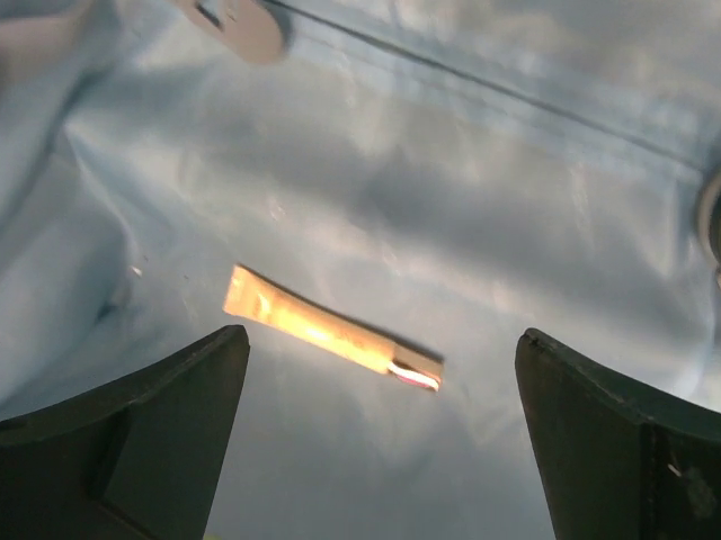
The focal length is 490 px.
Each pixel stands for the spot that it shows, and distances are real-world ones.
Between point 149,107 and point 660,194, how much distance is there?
0.229m

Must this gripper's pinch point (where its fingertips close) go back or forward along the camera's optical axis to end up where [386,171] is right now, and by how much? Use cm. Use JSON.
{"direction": "forward", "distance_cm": 7.5}

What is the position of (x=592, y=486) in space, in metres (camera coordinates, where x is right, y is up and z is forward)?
(0.045, -0.042, 0.091)

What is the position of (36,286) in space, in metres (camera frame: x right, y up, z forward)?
(-0.159, -0.008, 0.248)

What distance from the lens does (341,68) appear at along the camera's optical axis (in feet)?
0.693

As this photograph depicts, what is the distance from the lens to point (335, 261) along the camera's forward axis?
0.240 m

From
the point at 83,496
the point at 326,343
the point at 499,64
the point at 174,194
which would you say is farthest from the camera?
the point at 326,343

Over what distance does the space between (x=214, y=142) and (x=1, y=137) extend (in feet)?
0.264

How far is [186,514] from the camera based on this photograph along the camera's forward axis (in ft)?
0.350

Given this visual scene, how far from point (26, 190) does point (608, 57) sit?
9.93 inches

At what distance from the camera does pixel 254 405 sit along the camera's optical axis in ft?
0.920

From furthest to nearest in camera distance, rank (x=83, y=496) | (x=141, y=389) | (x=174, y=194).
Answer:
1. (x=174, y=194)
2. (x=141, y=389)
3. (x=83, y=496)

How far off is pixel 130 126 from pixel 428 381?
0.192 metres

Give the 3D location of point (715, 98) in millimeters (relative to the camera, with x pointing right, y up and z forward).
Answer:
(135, 65, 177)

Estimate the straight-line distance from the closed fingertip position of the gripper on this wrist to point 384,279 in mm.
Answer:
90

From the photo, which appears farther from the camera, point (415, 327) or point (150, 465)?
point (415, 327)

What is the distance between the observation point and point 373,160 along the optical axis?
22.4 cm

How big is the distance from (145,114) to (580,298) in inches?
8.49

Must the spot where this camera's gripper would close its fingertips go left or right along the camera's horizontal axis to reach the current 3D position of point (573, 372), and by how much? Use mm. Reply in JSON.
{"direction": "right", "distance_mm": 40}

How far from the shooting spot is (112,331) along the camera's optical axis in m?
0.288

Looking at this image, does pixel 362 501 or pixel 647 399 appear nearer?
pixel 647 399

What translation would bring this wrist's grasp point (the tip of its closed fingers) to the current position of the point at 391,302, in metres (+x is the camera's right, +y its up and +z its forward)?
(0.011, 0.004, 0.098)

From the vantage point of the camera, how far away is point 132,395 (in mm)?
91

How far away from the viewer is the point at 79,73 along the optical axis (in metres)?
0.216

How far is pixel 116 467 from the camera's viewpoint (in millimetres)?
80

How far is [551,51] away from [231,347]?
16.1 cm
